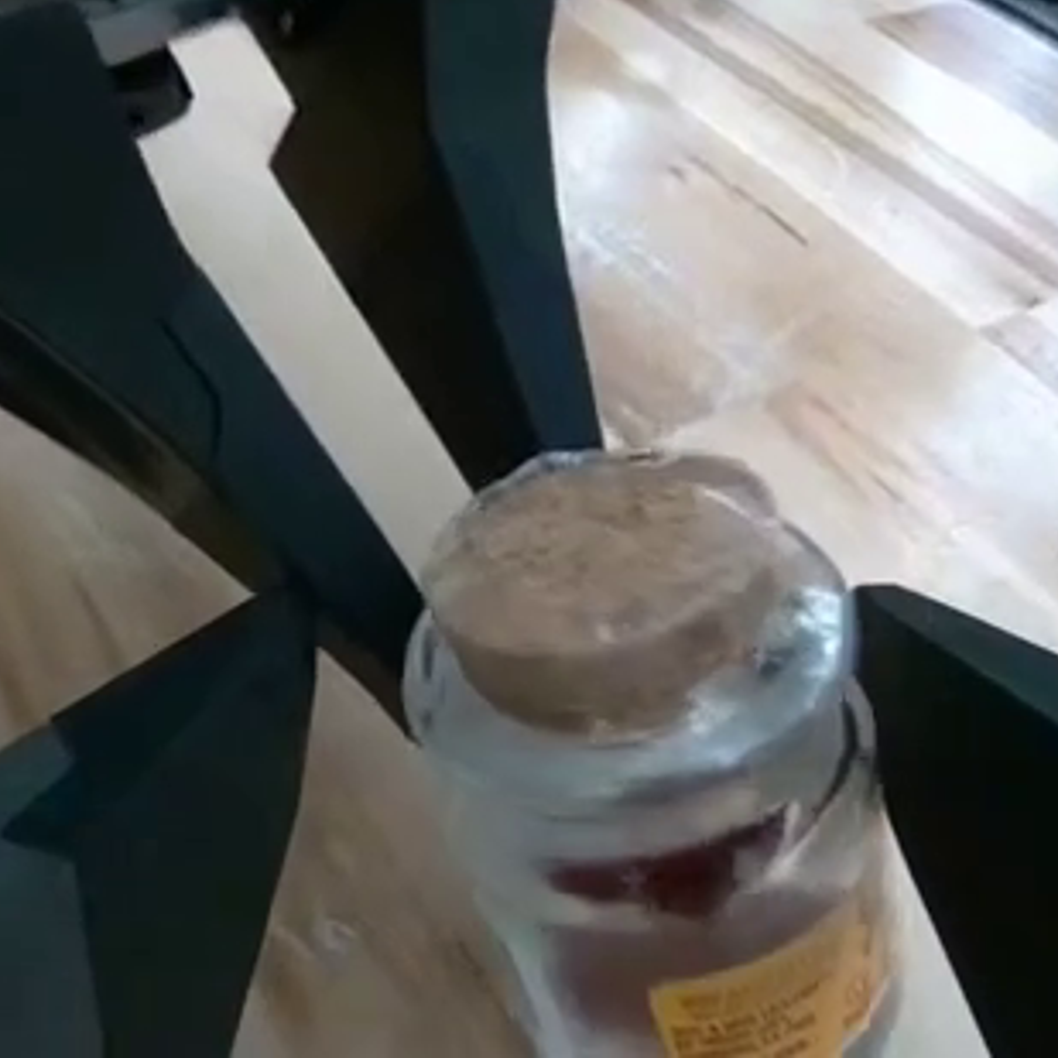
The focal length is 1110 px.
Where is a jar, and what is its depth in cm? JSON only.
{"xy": [641, 720], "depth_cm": 8.5}
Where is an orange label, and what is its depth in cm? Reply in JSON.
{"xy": [785, 1004], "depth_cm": 9.6}
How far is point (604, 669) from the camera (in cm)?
8.4
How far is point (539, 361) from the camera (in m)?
0.117
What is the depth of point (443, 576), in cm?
9.6
